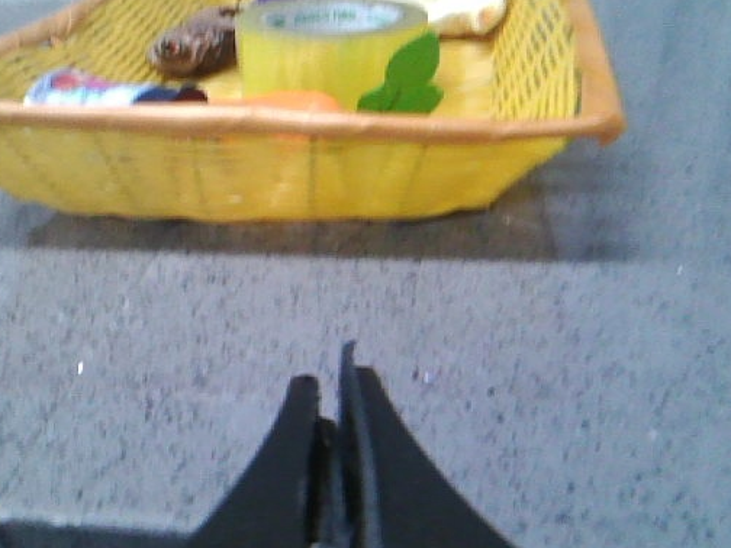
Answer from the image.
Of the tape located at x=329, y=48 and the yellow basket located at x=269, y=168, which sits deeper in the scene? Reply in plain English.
Of the pair the tape located at x=329, y=48 and the yellow basket located at x=269, y=168, the one farther out is the tape.
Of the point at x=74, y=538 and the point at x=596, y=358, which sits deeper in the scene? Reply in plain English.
Of the pair the point at x=74, y=538 and the point at x=596, y=358, the one farther out is the point at x=596, y=358.
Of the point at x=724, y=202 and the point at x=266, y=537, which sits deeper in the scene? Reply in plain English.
Of the pair the point at x=724, y=202 and the point at x=266, y=537, the one farther out is the point at x=724, y=202.
